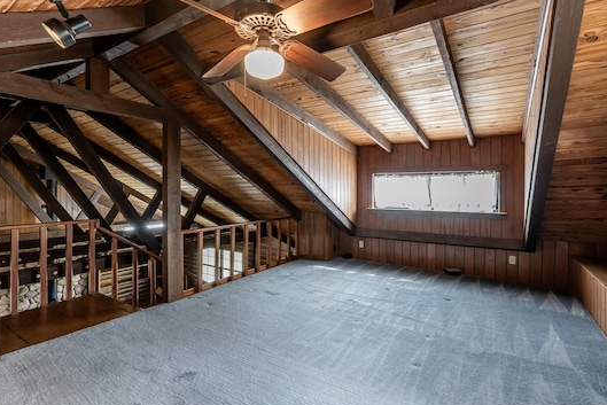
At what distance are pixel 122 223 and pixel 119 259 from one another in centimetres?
240

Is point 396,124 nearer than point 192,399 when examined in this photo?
No

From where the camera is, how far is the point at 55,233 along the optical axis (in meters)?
5.67

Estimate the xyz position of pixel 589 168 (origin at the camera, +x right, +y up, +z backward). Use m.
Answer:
(2.70, 0.32, -2.86)

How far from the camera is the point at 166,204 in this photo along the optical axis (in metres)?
3.69

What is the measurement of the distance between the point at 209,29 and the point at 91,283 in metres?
3.25

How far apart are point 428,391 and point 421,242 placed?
340 centimetres

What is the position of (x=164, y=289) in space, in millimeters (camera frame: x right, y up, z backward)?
(-1608, -1019, -3695)

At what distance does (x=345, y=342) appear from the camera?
265cm

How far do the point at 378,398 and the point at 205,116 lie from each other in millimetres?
3516

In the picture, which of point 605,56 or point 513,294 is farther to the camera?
point 513,294

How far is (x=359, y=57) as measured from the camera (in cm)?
245

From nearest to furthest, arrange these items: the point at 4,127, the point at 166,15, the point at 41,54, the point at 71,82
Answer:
the point at 166,15 < the point at 41,54 < the point at 4,127 < the point at 71,82

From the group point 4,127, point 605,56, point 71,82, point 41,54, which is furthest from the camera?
point 71,82

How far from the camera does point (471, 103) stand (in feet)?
11.0

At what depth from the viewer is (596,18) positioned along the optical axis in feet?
5.55

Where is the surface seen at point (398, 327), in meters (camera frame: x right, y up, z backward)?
(0.91, -1.19, -2.92)

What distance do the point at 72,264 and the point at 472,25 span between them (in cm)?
481

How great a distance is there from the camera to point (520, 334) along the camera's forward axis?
274 centimetres

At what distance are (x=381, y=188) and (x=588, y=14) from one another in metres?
3.89

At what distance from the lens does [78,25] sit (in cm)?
189

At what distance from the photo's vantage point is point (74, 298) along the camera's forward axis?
387 centimetres

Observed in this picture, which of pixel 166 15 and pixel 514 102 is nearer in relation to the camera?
pixel 166 15
